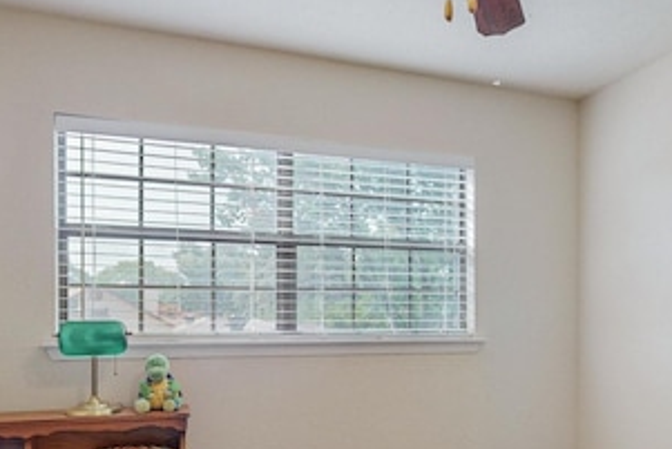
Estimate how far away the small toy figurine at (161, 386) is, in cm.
246.1
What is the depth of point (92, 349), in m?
2.305
